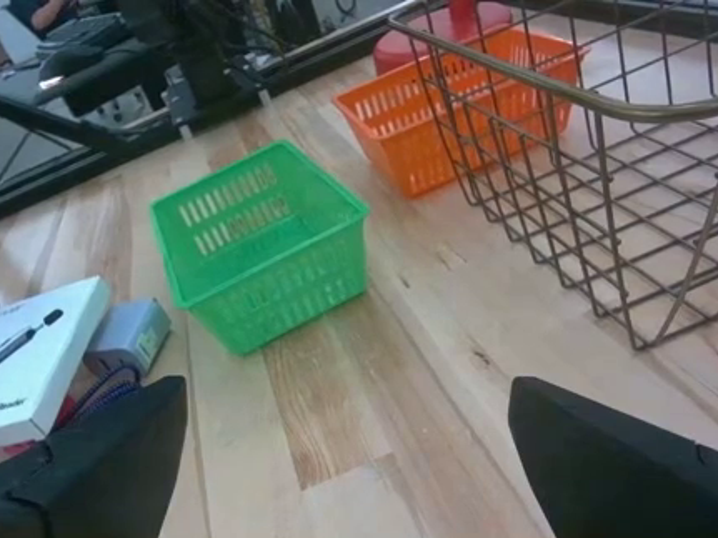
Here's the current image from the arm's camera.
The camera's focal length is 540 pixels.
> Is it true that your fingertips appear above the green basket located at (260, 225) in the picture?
no
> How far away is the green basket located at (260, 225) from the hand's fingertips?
0.320 m
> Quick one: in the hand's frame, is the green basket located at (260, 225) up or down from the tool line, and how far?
down: 0.035 m
